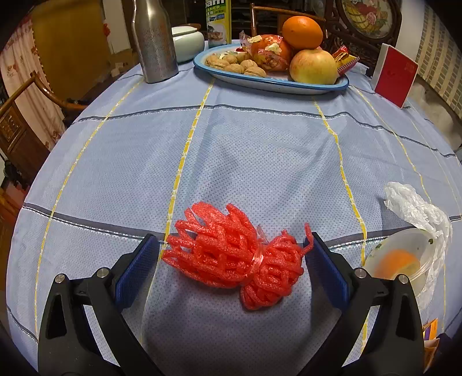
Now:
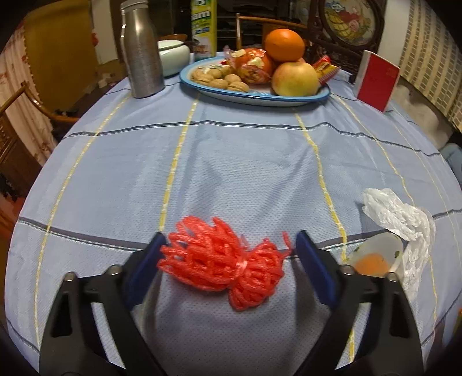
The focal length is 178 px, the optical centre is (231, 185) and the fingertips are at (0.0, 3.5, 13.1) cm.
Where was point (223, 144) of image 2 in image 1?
[239, 129]
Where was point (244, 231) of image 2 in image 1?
[261, 221]
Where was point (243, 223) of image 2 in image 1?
[260, 213]
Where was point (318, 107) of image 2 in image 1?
[336, 97]
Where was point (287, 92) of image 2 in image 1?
[305, 79]
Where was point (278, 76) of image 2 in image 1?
[296, 63]
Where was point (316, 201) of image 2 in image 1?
[337, 193]
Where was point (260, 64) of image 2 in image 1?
[277, 50]
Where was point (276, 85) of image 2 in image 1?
[294, 72]
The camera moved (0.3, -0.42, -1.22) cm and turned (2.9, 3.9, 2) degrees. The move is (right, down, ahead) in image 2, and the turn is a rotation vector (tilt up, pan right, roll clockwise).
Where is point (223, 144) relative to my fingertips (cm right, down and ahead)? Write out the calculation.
Match in image 1: (239, 129)
Lens distortion: small
With the camera's turn undone = (239, 129) rotated by (-2.9, -3.9, -2) degrees = (225, 139)
Shift in y = 139 - 144 = -5 px, too small to triangulate
Estimated depth ≈ 19.3 cm
Right of the camera = (x - centre x) · depth / focal length = (223 - 231) · 19.3 / 178 = -0.9 cm
Down from the camera = (y - centre y) · depth / focal length = (144 - 185) · 19.3 / 178 = -4.4 cm
From the fingertips = (right, down, depth) - fingertips = (-0.9, -4.4, 19.3) - (0.0, 3.5, 13.1) = (-0.9, -7.9, 6.2) cm
Would the fingertips close on that exact spot? no
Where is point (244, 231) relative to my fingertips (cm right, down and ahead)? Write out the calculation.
Match in image 1: (261, 221)
Lens distortion: small
With the camera's turn undone = (261, 221) rotated by (-2.9, -3.9, -2) degrees = (250, 229)
Shift in x = 250 - 244 = 6 px, too small to triangulate
Estimated depth ≈ 13.3 cm
Right of the camera = (x - centre x) · depth / focal length = (244 - 231) · 13.3 / 178 = 1.0 cm
Down from the camera = (y - centre y) · depth / focal length = (231 - 185) · 13.3 / 178 = 3.4 cm
From the fingertips = (right, down, depth) - fingertips = (1.0, 3.4, 13.3) - (0.0, 3.5, 13.1) = (1.0, -0.1, 0.2) cm
Would the fingertips close on that exact spot? yes
